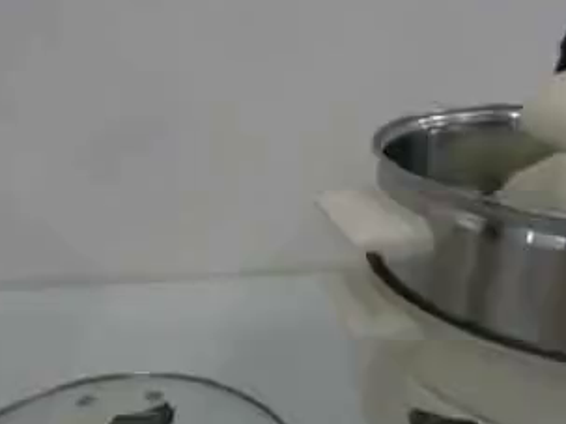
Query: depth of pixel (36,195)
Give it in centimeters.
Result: 67.1 cm
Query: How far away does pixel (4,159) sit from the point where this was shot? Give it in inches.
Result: 25.8 in
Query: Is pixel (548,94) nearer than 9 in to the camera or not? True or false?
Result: false
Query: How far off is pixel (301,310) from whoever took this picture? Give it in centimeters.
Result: 64.2 cm
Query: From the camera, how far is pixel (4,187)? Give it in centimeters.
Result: 66.6 cm
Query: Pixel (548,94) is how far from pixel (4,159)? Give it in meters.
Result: 0.533 m
